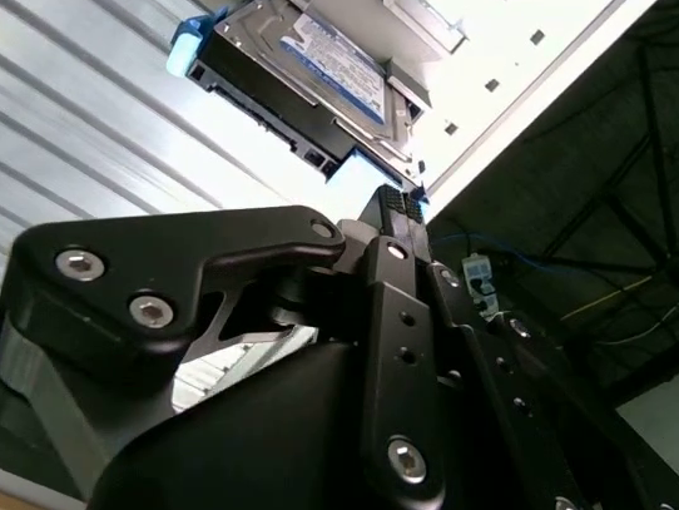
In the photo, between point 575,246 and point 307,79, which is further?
point 575,246

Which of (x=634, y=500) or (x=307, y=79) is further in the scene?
(x=307, y=79)

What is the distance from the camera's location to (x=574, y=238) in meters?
1.317

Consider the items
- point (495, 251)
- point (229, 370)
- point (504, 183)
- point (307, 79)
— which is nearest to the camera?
point (307, 79)

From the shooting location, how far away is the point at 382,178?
20.3cm

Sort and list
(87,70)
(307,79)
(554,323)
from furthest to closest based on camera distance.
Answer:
(554,323) > (87,70) > (307,79)

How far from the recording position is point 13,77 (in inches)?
13.78

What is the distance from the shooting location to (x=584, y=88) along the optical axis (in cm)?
110.9

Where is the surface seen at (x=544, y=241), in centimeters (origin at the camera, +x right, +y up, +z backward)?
(56.0, 3.7, -132.8)

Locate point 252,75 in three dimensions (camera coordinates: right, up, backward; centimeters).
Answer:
(-3.3, 6.7, -18.7)

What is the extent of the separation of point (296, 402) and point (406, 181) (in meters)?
0.146

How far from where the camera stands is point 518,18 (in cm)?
30.4

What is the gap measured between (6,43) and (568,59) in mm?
374

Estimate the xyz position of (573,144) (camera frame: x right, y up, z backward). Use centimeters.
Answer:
(57.1, 26.9, -118.0)

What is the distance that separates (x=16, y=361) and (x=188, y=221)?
35 mm

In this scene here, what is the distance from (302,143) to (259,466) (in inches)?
6.13

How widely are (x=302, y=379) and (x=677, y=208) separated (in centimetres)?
147.9

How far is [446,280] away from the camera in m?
0.126

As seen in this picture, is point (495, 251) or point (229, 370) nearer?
point (229, 370)

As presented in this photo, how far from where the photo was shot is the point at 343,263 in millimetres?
118

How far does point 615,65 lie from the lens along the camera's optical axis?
1.079 metres

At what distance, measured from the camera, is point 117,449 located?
65mm

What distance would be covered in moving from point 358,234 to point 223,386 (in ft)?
1.370
